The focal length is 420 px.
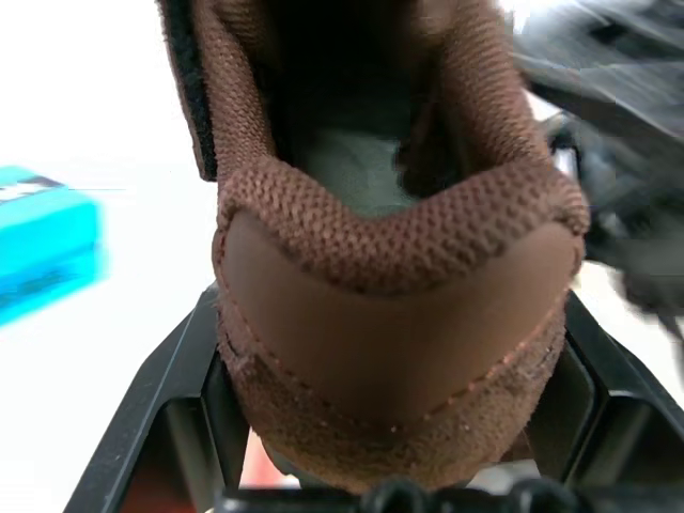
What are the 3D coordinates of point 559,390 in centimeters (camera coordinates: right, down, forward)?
(3.6, 2.2, 6.9)

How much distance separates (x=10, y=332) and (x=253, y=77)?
1.267 feet

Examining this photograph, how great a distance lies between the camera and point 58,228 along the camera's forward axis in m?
0.360

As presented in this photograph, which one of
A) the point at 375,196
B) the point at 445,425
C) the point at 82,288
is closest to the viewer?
the point at 445,425

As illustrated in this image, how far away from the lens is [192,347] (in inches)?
2.75

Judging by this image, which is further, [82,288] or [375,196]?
[82,288]

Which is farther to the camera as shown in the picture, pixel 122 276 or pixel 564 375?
pixel 122 276

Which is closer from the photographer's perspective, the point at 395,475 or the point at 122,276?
the point at 395,475

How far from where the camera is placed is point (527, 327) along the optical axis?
0.184ft

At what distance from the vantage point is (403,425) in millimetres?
57

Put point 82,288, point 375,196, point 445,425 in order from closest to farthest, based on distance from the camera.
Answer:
point 445,425, point 375,196, point 82,288

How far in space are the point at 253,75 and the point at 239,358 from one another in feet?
0.145

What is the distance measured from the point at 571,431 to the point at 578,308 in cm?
2.1

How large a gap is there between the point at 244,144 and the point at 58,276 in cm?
39.3

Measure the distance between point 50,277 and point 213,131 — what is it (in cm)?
38.4

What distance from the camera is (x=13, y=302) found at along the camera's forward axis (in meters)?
0.346

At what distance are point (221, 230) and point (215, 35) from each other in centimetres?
3.1

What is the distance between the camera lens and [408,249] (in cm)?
5.2

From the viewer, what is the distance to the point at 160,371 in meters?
0.066

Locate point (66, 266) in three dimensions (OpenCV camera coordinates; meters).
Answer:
(-0.249, 0.010, 0.378)

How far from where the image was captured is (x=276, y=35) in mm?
70

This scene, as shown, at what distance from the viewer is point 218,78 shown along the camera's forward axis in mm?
65

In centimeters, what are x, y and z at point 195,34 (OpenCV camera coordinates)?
(-2.3, -3.4, 6.5)
